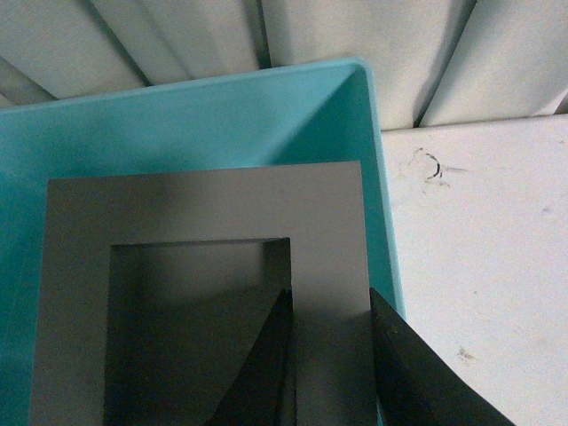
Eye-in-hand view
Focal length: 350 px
Q: whats closer to the camera the spot at column 122, row 320 or the blue box at column 177, row 116
(a) the blue box at column 177, row 116
(b) the spot at column 122, row 320
A: (b)
Q: Find the depth of the spot at column 183, row 306.
(a) 18.9 inches
(b) 8.8 inches
(c) 4.1 inches
A: (c)
Q: Give me the direct distance from the spot at column 183, row 59 to the blue box at column 177, row 116.
(a) 1.7 inches
(b) 5.2 inches
(c) 1.0 inches
(d) 3.0 inches
A: (a)
Q: I'd like the distance from the camera to the spot at column 341, row 402.
(a) 0.6 inches
(b) 3.2 inches
(c) 1.0 inches
(d) 1.8 inches
A: (b)
Q: What's the depth to the spot at column 351, row 73?
(a) 8.3 inches
(b) 1.9 inches
(c) 3.9 inches
(d) 17.6 inches
A: (a)
Q: What's the camera's distance to the spot at column 183, row 59?
(a) 27.7 inches
(b) 50.6 inches
(c) 8.3 inches
(d) 15.1 inches
A: (c)
Q: Tell me the distance between the camera and the spot at column 276, row 321.
(a) 4.7 inches
(b) 3.3 inches
(c) 2.3 inches
(d) 1.6 inches
A: (b)
